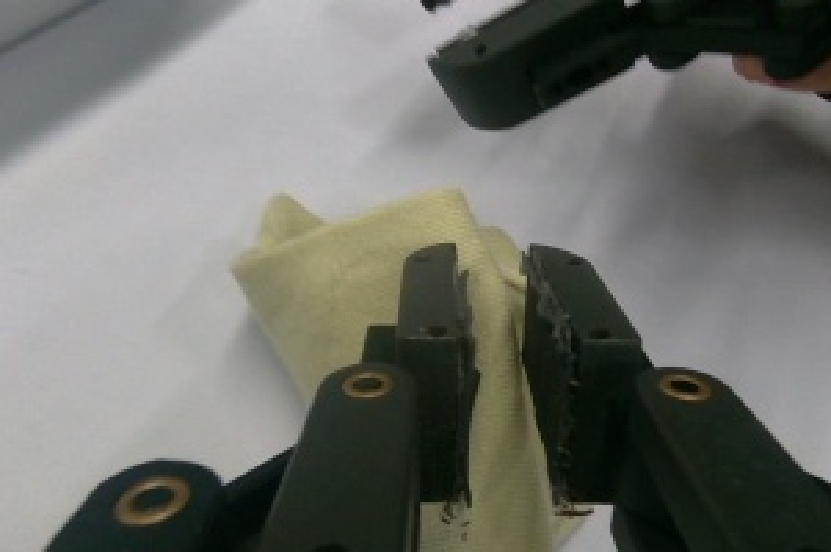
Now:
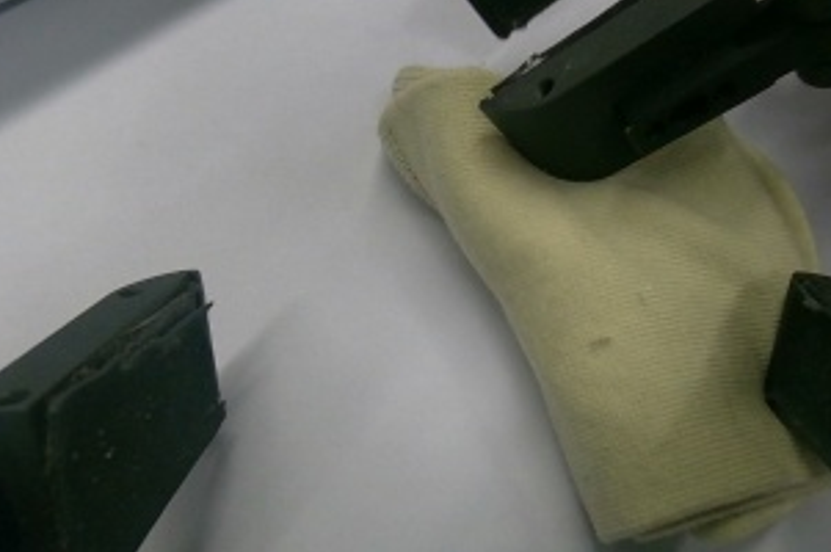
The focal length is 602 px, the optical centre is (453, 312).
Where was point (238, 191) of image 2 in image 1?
[123, 311]
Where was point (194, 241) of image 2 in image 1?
[84, 363]
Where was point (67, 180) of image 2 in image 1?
out of view
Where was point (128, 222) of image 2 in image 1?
[16, 349]
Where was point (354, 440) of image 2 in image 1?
hidden
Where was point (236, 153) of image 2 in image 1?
[116, 273]
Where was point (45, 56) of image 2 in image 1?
out of view
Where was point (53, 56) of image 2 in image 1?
out of view
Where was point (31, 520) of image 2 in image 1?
on the gripper
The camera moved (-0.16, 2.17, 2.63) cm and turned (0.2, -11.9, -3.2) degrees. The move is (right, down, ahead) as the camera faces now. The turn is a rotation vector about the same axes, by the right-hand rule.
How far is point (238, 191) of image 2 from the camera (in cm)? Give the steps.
Same point in image 1: (123, 311)
Lens distortion: small
Corrected for the turn = (123, 311) rotated by (-0.2, 11.9, 3.2) degrees = (271, 300)
Parallax in y = 300 - 191 = 109 px
Pixels from centre = 300 - 312 = -12 px
Depth = (focal length · move down - pixels from centre · move ahead) / parallax = (602 · 2.17 - (-12) · 2.63) / 109 = (1306.34 - (-31.56)) / 109 = 1337.9 / 109 = 12.3 cm
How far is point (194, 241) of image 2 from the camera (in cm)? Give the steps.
Same point in image 1: (84, 363)
Lens distortion: small
Corrected for the turn = (84, 363) rotated by (-0.2, 11.9, 3.2) degrees = (236, 345)
Parallax in y = 345 - 241 = 104 px
Pixels from centre = 345 - 312 = 33 px
Depth = (focal length · move down - pixels from centre · move ahead) / parallax = (602 · 2.17 - 33 · 2.63) / 104 = (1306.34 - 86.79) / 104 = 1219.55 / 104 = 11.7 cm
